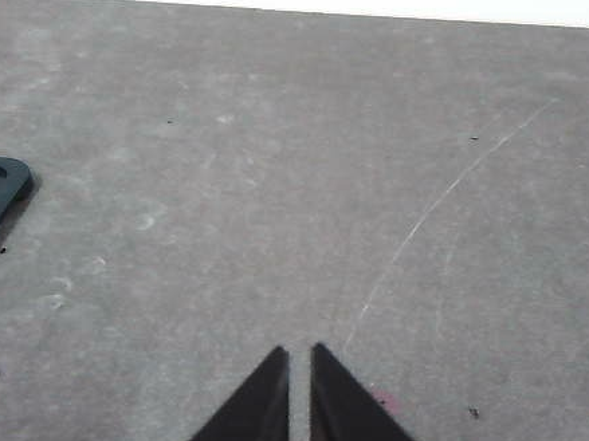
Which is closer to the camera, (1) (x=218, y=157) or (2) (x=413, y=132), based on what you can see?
(1) (x=218, y=157)

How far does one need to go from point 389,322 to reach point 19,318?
0.560ft

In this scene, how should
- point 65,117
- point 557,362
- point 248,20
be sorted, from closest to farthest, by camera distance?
point 557,362 → point 65,117 → point 248,20

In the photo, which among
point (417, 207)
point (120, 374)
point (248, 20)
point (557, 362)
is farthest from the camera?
point (248, 20)

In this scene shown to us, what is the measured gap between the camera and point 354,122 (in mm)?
461

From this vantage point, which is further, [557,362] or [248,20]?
[248,20]

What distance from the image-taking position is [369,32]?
25.16 inches

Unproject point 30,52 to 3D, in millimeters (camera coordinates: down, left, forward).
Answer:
(-147, 231, 532)

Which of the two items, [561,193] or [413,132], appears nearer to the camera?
[561,193]

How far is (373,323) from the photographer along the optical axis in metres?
0.287

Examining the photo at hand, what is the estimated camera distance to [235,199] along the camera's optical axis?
1.201 feet

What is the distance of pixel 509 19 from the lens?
2.205 feet

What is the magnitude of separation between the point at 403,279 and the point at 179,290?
11.5cm

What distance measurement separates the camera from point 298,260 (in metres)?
0.322

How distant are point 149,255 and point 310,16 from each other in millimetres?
439

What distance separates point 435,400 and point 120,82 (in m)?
0.367

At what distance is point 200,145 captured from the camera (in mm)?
418

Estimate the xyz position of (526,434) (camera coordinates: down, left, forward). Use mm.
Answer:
(86, -92, 242)

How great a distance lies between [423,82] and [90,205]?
1.040ft

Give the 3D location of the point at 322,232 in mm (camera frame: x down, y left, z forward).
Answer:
(7, -16, 344)

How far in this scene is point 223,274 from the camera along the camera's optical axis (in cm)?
30.9

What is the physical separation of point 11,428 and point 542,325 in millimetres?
237

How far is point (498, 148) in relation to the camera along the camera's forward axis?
0.441 meters
